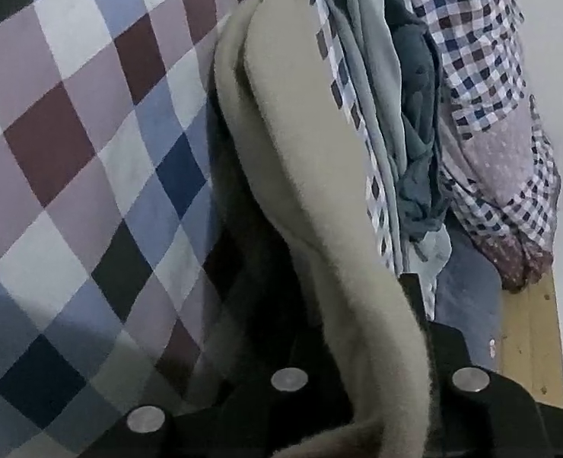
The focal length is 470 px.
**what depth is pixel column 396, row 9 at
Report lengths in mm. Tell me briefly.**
Estimated at 504 millimeters.

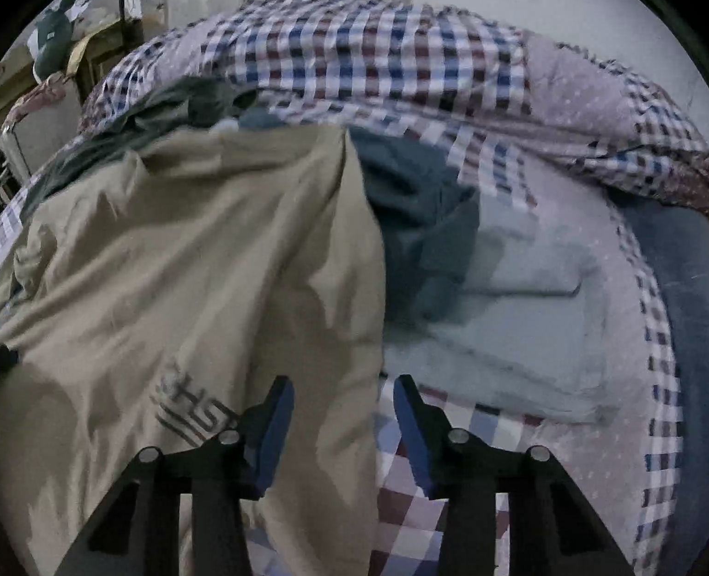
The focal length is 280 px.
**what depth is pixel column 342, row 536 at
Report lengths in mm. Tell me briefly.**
Estimated at 126 millimeters.

